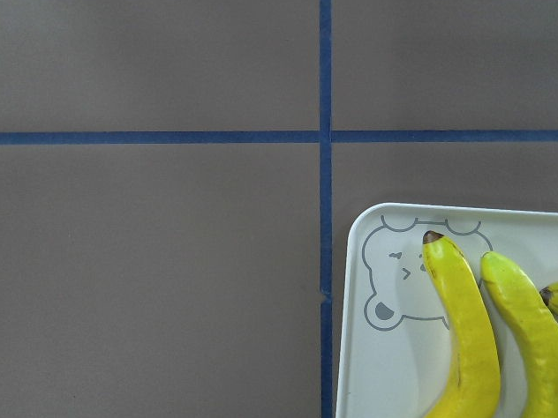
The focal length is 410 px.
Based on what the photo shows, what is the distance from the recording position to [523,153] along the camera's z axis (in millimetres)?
351

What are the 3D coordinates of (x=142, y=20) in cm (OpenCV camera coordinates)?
(-11.2, -15.5, 33.8)

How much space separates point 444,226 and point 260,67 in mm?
206

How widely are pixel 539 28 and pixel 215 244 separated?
330 mm

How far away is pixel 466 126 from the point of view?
34.8 cm

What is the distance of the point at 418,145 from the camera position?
1.143ft

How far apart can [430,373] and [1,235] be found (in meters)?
0.383

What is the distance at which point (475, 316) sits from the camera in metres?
0.323

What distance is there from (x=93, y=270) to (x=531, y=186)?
0.381m

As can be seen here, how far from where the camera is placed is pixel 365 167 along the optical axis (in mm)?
348

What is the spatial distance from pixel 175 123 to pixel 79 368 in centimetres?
22.4

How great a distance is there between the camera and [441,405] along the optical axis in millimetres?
338

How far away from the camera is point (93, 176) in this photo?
34.3cm

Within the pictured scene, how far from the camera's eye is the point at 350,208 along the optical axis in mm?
349

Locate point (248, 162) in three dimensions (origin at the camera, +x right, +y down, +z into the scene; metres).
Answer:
(-0.026, -0.039, 0.345)

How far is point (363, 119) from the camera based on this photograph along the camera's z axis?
1.135 feet

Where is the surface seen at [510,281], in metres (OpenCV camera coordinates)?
(0.185, 0.058, 0.326)

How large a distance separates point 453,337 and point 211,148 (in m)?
0.264

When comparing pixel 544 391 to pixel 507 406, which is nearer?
pixel 544 391
